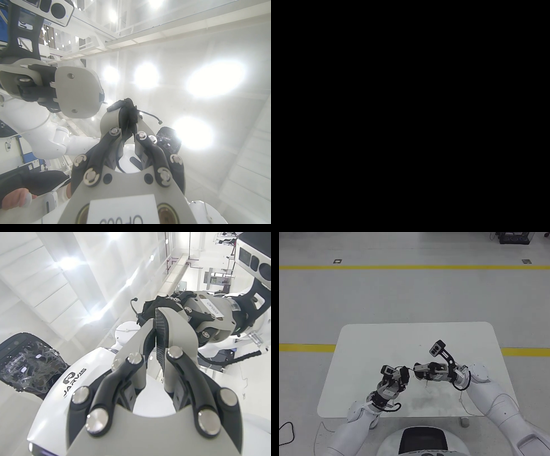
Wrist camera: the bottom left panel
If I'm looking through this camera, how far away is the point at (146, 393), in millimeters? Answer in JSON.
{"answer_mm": 399}

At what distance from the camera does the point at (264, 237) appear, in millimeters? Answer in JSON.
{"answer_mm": 102}

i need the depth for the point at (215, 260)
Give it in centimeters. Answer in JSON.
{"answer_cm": 537.9}

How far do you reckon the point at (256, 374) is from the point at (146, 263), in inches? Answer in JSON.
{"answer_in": 176.3}

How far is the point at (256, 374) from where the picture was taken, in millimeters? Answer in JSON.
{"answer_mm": 2479}

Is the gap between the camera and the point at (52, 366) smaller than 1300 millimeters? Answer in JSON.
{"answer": true}

